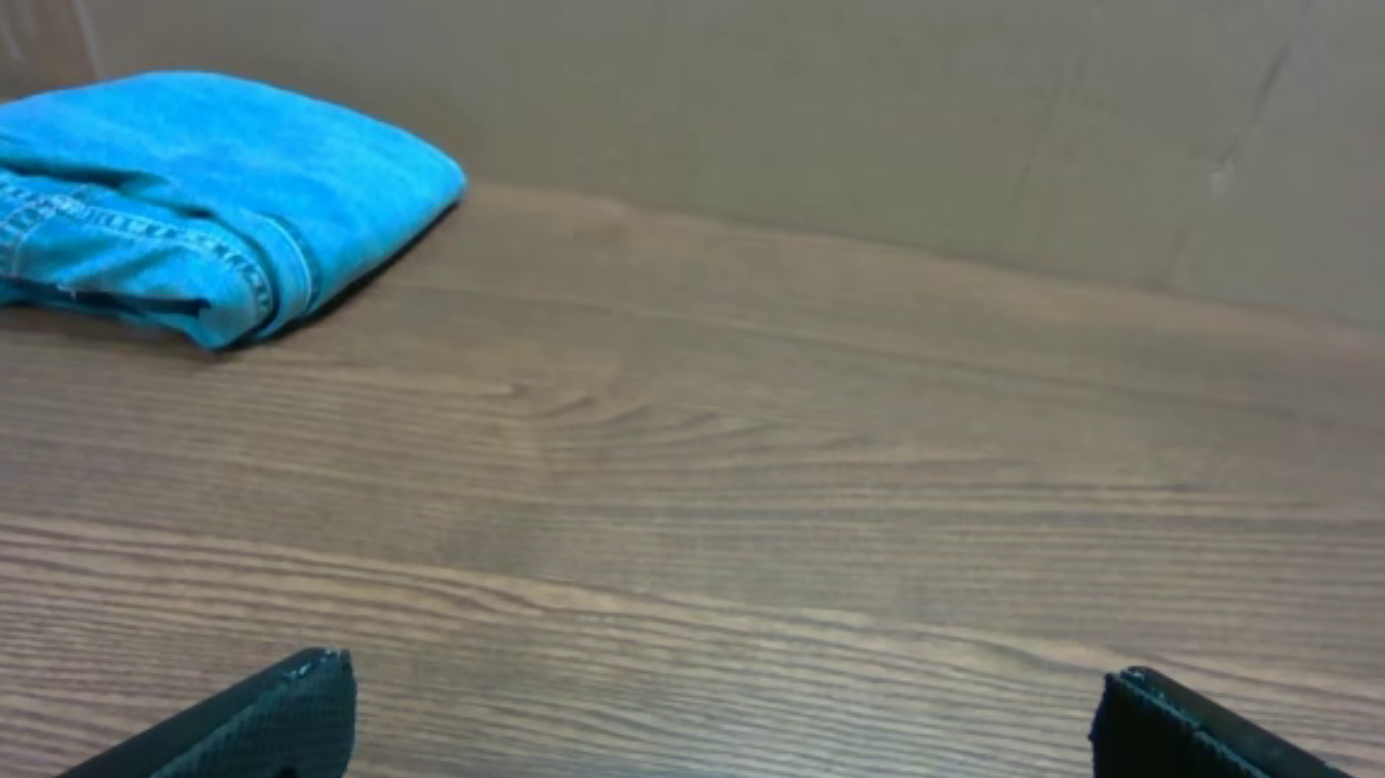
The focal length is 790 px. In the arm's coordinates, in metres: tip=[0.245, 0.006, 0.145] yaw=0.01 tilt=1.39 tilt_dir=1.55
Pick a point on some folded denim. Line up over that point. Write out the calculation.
Folded denim: pixel (195, 185)
Spot straight below the gripper: below the picture
Offset right in the picture ~ -0.257 m
Offset up in the picture ~ 0.325 m
Picture right, in the arm's axes = (cos(yaw), sin(yaw)) = (cos(0.01), sin(0.01)) = (1.000, 0.010)
Picture up, in the arm's axes = (-sin(yaw), cos(yaw)) = (-0.010, 1.000)
Move = offset right * picture right + offset up * picture up = -0.257 * (1.000, 0.010) + 0.325 * (-0.010, 1.000) = (-0.260, 0.322) m
Target = tip + move = (0.245, 0.006) + (-0.260, 0.322) = (-0.015, 0.328) m
Length of the move = sqrt((-0.260)**2 + 0.322**2) = 0.414 m
Lined up to begin with (within 0.02 m)? 0.414 >= 0.02, so no
